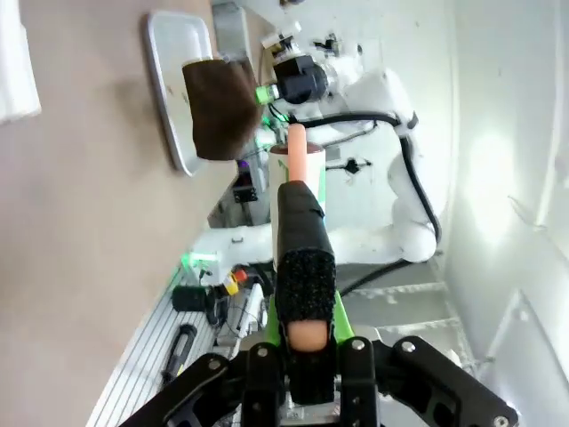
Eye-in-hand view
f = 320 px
The actual distance between the lint roller seen at (300, 222) and the spot at (73, 310) is close to 360 mm.
Of the spot at (462, 279) and the lint roller seen at (300, 222), the more distant from the viewpoint is the spot at (462, 279).
Between the spot at (148, 261) and the spot at (462, 279), the distance is 4094 mm.
The distance between the lens and the spot at (73, 310) is 329 mm.
Between the spot at (314, 274) and the spot at (521, 73), the nearer to the camera turns out to be the spot at (314, 274).
The spot at (486, 242) sits 3035 mm from the camera.
The distance from the camera to the spot at (130, 145) is 470 mm.
